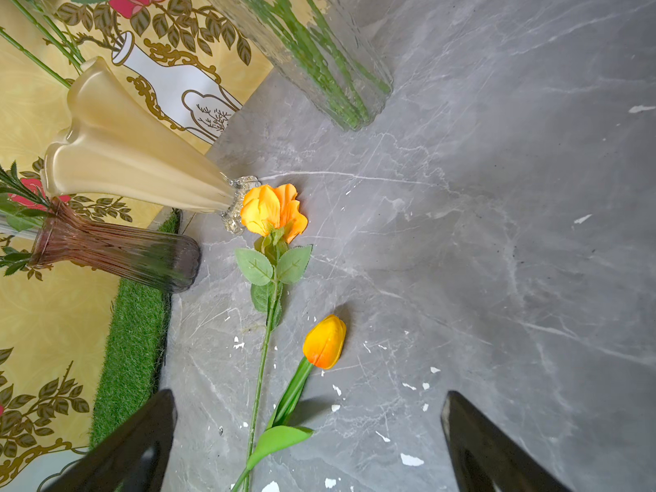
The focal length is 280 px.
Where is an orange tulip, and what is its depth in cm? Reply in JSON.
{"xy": [324, 343], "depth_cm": 23.9}
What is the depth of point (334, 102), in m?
0.289
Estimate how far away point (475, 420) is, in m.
0.077
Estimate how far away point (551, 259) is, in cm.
17.6
